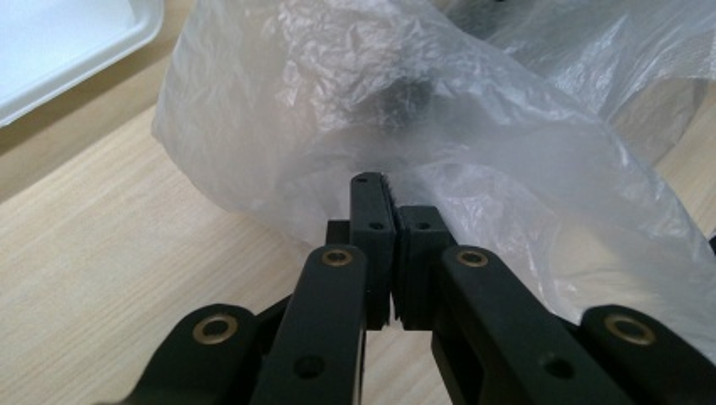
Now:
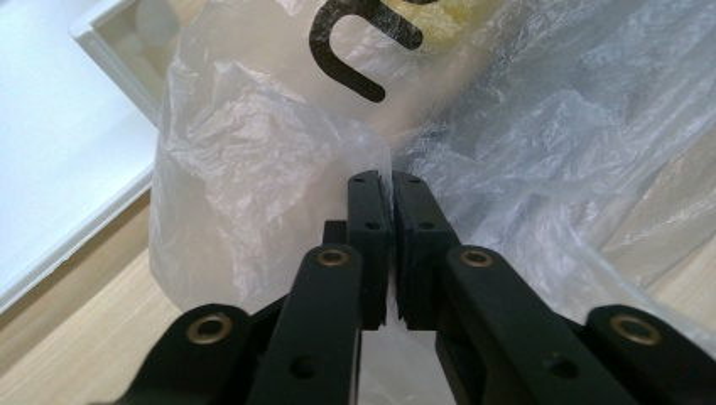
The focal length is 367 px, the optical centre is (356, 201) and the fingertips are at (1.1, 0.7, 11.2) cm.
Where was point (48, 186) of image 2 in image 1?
out of view
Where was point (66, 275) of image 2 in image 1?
[6, 152]
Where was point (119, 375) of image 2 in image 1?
[64, 269]
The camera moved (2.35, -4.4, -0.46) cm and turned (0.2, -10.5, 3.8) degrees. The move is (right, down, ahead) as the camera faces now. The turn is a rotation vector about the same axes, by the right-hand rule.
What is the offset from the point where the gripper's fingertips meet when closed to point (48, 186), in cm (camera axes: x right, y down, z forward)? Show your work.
In image 1: out of view, so can't triangulate
Estimated depth ≈ 18.9 cm
Right of the camera ≈ -16.1 cm
Down from the camera ≈ -0.8 cm
Offset = (right, down, depth) - fingertips = (-16.1, -0.8, 18.9) - (1.1, 0.7, 11.2) = (-17.2, -1.5, 7.7) cm
Between the fingers? no
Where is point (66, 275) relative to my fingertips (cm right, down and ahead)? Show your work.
In image 1: (6, 152)
Lens distortion: small
With the camera's turn undone = (6, 152) rotated by (-0.2, 10.5, -3.8) degrees = (114, 178)
Disparity in y = 178 - 275 = -97 px
Pixels from centre = 178 - 201 = -23 px
Depth = (focal length · move down - pixels from centre · move ahead) / disparity = (367 · (-4.4) - (-23) · (-0.46)) / (-97) = (-1614.8 - 10.58) / (-97) = -1625.38 / (-97) = 16.8 cm
Right of the camera ≈ -13.5 cm
Down from the camera ≈ 3.4 cm
Offset = (right, down, depth) - fingertips = (-13.5, 3.4, 16.8) - (1.1, 0.7, 11.2) = (-14.6, 2.7, 5.6) cm
Between the fingers? no
